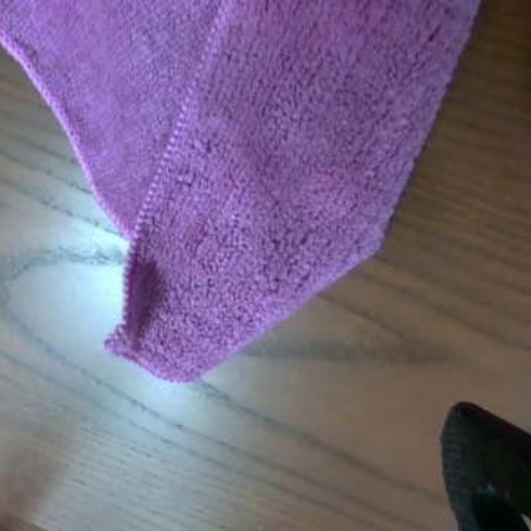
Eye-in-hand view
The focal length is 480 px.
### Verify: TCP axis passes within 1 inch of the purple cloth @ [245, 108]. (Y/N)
N

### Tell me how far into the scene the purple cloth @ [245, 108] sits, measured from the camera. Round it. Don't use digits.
Six inches

